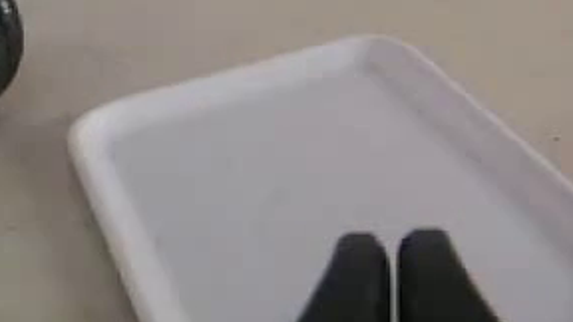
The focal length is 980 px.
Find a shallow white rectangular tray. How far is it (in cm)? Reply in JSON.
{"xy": [144, 197], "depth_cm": 46.9}
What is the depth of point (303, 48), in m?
0.594
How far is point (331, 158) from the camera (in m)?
0.499
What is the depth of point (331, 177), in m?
0.484
